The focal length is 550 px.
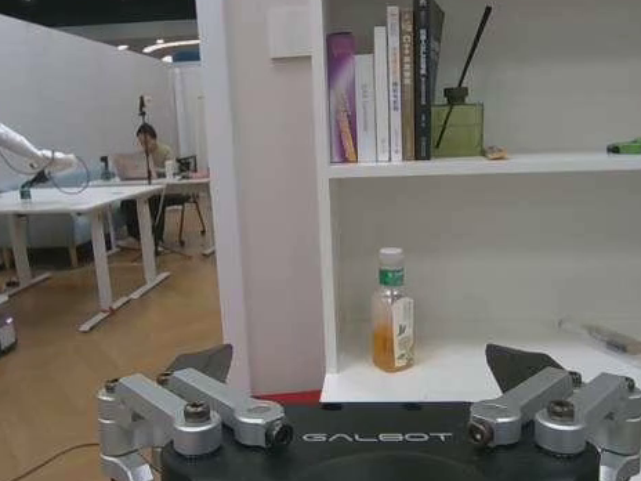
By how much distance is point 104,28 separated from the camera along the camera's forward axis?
574.3 cm

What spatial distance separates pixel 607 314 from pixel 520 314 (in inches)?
6.82

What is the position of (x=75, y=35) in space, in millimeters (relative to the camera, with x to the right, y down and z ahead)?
(-2613, -2189, 5781)

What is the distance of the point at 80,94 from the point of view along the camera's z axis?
532.5 centimetres

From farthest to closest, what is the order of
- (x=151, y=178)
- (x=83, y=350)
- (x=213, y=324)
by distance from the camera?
(x=151, y=178)
(x=213, y=324)
(x=83, y=350)

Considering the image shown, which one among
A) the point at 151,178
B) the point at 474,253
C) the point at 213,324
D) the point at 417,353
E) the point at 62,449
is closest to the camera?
the point at 417,353

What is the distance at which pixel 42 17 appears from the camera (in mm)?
5859

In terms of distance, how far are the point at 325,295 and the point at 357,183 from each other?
0.287m

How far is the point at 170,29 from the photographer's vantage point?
18.426ft

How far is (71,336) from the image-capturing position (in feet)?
10.190

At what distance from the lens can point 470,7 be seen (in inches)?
38.63

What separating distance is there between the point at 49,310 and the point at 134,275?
77.2 cm

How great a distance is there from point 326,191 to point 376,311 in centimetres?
21.8

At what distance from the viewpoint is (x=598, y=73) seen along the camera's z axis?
98.5 cm

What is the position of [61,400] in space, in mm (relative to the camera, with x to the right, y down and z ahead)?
(-1136, 701, 2412)

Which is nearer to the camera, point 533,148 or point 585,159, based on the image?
point 585,159

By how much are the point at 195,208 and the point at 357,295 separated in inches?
202.44

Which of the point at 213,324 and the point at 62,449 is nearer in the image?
the point at 62,449

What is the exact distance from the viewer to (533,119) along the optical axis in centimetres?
101.5

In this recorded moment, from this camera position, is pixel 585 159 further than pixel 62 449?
No

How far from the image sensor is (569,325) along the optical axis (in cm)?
103.0

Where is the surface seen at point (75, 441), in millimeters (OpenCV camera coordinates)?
(-935, 768, 2099)

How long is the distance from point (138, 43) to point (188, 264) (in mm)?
2894
